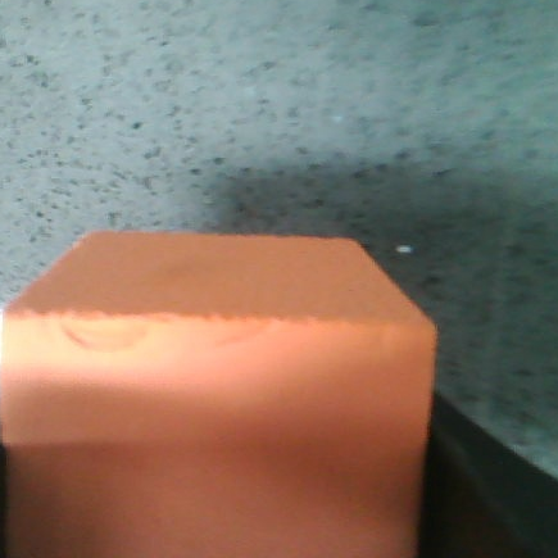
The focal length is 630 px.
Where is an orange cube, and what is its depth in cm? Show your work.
Pixel: (213, 397)
Edges: (0, 395), (431, 395)
Span in pixels = 431 - 0 = 431 px
Physical span ≈ 6.0 cm
Distance = focal length · physical span / span in pixels = 630 · 6.0 / 431 = 8.8 cm
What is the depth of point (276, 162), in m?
0.18
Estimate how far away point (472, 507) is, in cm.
7.4
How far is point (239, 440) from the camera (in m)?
0.09
